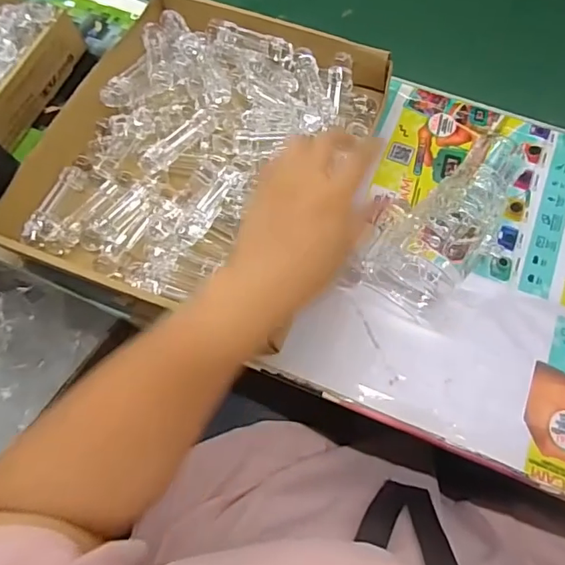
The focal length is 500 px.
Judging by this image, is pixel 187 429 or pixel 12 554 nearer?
pixel 12 554

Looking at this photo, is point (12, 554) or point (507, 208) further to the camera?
point (507, 208)

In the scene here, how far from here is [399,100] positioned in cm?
50.2

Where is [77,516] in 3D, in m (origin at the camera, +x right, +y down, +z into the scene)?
(-0.112, 0.130, 0.333)

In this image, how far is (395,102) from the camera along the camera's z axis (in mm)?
503

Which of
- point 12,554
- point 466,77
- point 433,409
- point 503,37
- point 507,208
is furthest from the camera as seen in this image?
point 466,77

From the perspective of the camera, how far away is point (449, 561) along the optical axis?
1.274 ft

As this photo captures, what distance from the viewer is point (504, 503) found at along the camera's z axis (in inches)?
21.03

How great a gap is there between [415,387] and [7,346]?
48.8 cm

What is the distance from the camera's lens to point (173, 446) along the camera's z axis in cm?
34.7

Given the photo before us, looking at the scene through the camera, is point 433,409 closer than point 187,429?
No

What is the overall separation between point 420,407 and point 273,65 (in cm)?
36.5

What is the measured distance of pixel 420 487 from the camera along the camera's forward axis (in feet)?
1.569

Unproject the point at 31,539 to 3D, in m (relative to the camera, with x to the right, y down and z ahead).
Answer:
(-0.125, 0.128, 0.305)

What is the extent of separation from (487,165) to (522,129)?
97mm

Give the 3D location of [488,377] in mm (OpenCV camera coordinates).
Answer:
(176, 79, 414)

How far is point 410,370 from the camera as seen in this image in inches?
16.75

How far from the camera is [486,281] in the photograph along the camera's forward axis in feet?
1.435

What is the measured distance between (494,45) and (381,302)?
0.561m

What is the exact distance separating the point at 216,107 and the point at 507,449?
403 millimetres

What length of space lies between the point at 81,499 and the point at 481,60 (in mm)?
794

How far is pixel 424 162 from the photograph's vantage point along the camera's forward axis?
0.480 metres

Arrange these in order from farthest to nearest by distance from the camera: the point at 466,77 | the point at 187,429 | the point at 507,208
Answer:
the point at 466,77 → the point at 507,208 → the point at 187,429
